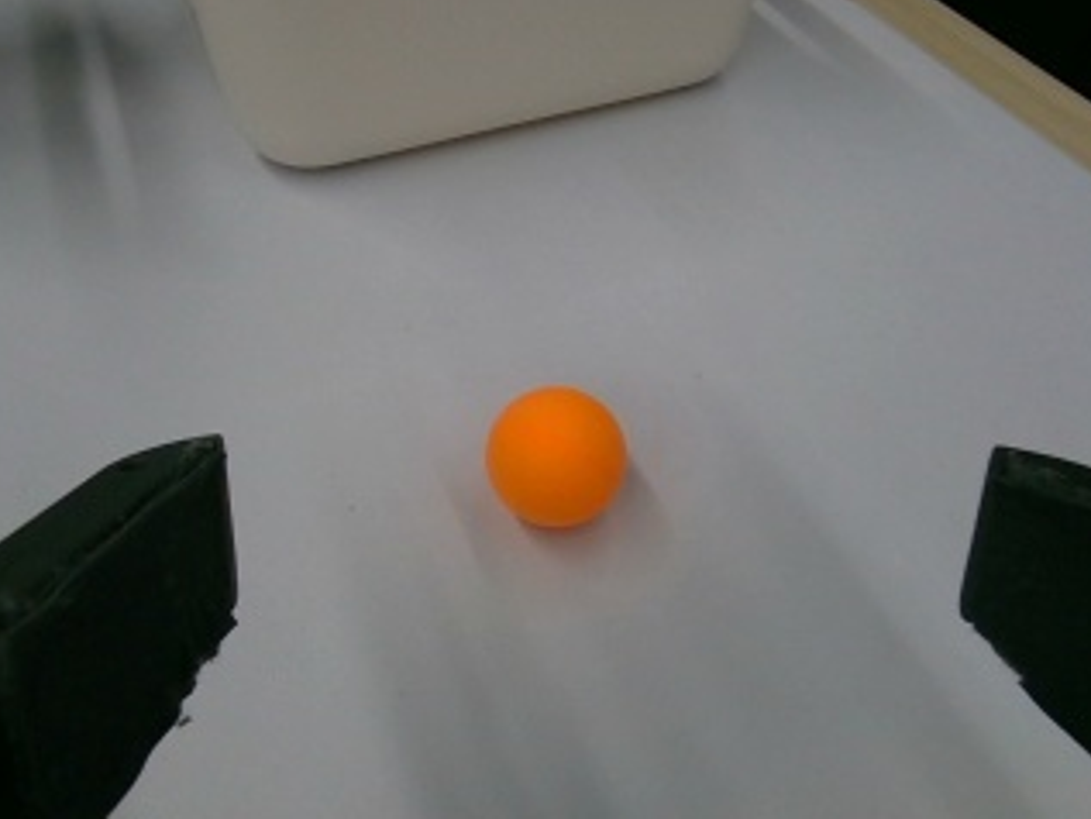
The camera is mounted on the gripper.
Give the position of the ball in the camera frame (x right, y up, z backward), in mm.
Answer:
[10, -13, -197]
